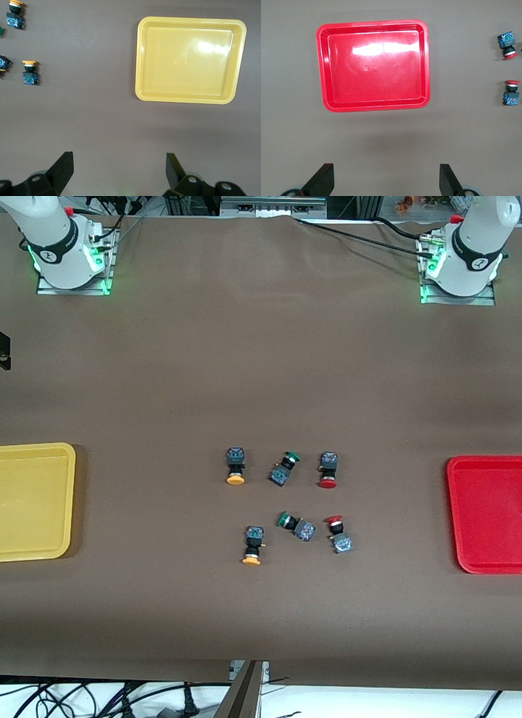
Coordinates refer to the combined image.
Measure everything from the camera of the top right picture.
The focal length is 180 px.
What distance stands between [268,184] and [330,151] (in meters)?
0.25

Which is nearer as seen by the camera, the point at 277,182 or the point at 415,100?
the point at 415,100

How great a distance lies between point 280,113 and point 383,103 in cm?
34.1

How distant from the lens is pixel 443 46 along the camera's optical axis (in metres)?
0.56

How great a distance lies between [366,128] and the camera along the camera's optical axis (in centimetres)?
59.6

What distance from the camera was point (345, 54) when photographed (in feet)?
1.85

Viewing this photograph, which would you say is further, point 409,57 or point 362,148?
point 362,148

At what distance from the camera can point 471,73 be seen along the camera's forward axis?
565 millimetres

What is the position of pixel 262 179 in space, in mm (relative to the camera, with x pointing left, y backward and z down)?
(444, -629, 279)

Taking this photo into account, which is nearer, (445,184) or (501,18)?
(445,184)

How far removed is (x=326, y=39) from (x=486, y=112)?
1.846 ft

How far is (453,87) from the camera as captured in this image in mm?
571

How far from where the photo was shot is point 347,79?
0.58 metres

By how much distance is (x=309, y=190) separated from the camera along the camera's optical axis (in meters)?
0.12

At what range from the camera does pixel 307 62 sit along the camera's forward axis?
1.876 ft

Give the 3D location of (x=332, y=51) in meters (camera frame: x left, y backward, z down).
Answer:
(0.182, -0.565, -0.144)

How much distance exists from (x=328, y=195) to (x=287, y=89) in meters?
0.54

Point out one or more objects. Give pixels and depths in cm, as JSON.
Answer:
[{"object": "red tray", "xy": [374, 65], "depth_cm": 56.8}]
